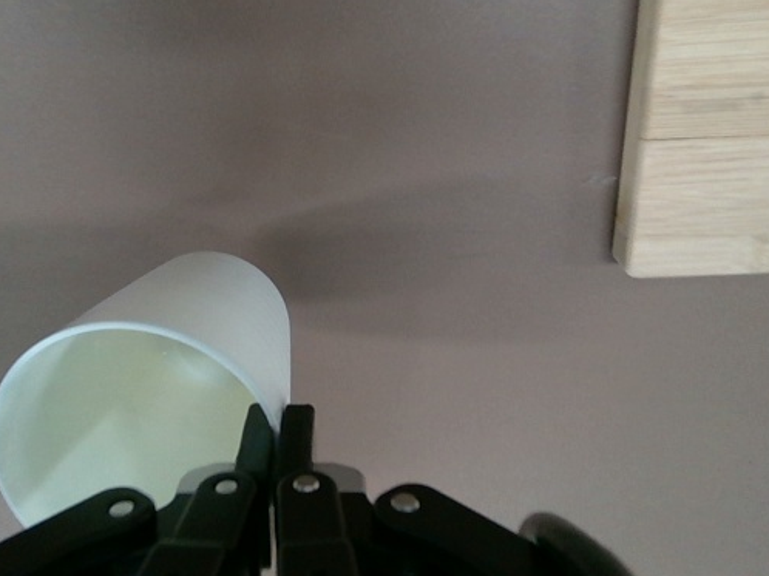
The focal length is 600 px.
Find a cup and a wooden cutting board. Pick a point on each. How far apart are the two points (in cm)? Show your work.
Cup: pixel (133, 397), depth ≈ 20.4 cm
Wooden cutting board: pixel (715, 161), depth ≈ 20.0 cm
Difference in the image plane ≈ 21.3 cm
Depth difference = 20.4 - 20.0 = 0.4 cm
Straight-line distance = sqrt(difference in the image plane^2 + depth difference^2) = sqrt(21.3^2 + 0.4^2) = 21.3 cm
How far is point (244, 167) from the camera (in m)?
0.228
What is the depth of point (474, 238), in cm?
23.3
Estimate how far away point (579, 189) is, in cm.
22.2
